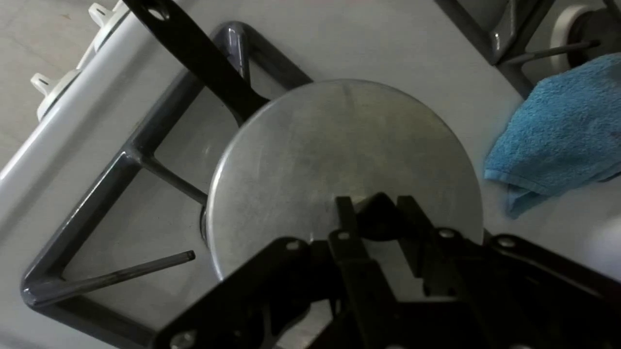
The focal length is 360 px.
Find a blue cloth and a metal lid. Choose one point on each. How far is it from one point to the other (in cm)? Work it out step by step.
Blue cloth: pixel (558, 131), depth ≈ 35.3 cm
Metal lid: pixel (339, 145), depth ≈ 18.1 cm
Gap in the image plane ≈ 23.2 cm
Depth gap = 35.3 - 18.1 = 17.2 cm
Total distance = √(gap in the image plane² + depth gap²) = √(23.2² + 17.2²) = 28.9 cm
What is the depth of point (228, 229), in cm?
16.5
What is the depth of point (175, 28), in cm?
19.6
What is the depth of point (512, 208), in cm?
39.3
